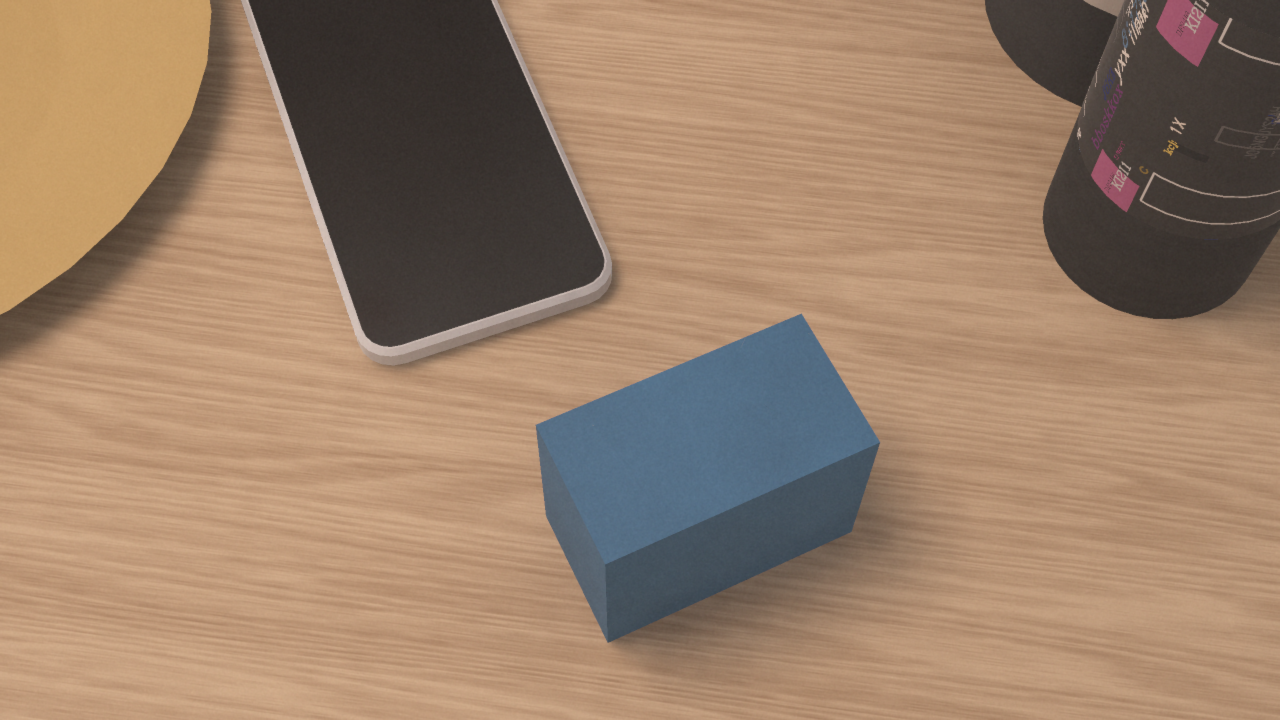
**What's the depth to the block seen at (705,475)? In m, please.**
Looks like 0.354 m.

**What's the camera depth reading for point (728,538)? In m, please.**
Point (728,538) sits about 0.365 m away.

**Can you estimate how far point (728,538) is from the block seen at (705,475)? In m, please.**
0.020 m or so.

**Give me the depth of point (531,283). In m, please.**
About 0.429 m.

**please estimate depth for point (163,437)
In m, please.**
Point (163,437) sits about 0.415 m away.

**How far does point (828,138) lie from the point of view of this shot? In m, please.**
Estimated at 0.464 m.

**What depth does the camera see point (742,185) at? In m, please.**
Somewhere near 0.456 m.

